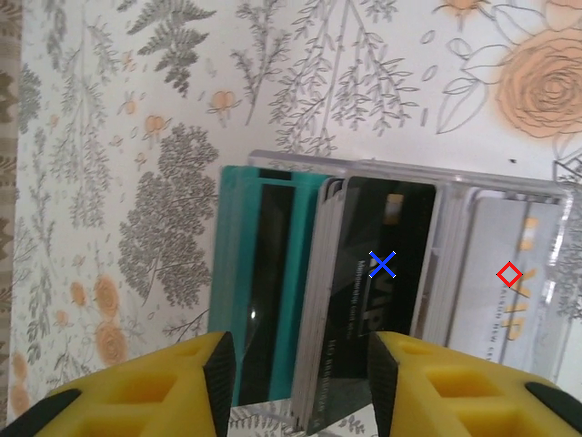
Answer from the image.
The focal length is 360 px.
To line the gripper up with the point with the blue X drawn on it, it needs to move 0.028 metres right.
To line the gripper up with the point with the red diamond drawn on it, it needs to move 0.070 metres right.
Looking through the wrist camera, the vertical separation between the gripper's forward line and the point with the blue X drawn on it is 0.005 metres up.
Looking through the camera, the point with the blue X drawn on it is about 0.120 metres away.
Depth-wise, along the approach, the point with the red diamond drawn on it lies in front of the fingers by 0.028 metres.
